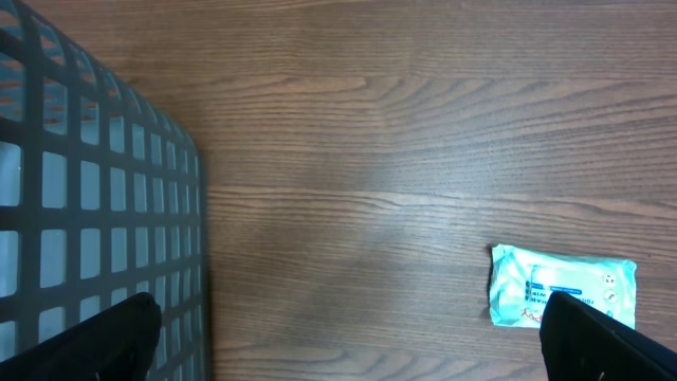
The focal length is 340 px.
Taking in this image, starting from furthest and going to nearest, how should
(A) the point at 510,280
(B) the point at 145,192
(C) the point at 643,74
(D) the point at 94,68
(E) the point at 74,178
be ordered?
(C) the point at 643,74 → (A) the point at 510,280 → (B) the point at 145,192 → (D) the point at 94,68 → (E) the point at 74,178

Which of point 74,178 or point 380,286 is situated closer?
point 74,178

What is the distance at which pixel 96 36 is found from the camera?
0.405m

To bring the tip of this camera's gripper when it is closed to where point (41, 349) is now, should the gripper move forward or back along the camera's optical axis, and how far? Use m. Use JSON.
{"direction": "back", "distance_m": 0.032}

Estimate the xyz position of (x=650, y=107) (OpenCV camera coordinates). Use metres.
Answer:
(0.309, -0.084, 0.339)

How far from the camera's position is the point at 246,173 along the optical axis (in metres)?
0.372

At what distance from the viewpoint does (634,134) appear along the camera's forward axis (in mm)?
338

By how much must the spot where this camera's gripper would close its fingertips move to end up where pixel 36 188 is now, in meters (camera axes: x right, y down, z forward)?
(-0.136, -0.035, 0.057)

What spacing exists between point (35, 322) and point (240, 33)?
13.29 inches

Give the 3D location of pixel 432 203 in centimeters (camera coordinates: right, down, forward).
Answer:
(9.4, 1.2, 35.1)

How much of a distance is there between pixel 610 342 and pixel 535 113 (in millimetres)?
342

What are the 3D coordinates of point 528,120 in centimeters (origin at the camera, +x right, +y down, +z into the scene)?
(19.2, -7.3, 34.9)

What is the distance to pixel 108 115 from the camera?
206 millimetres

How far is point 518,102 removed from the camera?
352 millimetres

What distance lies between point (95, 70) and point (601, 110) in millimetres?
434

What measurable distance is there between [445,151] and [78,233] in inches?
12.15

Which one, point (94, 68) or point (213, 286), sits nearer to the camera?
point (94, 68)

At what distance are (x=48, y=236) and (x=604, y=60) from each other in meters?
0.473

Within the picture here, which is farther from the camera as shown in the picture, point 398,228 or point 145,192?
point 398,228

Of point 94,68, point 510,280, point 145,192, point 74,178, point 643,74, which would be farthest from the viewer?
point 643,74

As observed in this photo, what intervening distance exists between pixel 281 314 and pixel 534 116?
13.00 inches

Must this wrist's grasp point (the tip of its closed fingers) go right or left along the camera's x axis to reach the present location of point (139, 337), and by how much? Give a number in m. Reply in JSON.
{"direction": "left", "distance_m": 0.050}

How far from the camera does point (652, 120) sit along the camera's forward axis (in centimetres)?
33.8

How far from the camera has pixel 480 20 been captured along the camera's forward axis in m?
0.363

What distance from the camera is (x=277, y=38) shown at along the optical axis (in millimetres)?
383

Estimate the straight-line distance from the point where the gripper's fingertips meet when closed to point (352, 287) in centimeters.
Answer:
26.5

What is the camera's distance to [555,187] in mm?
341
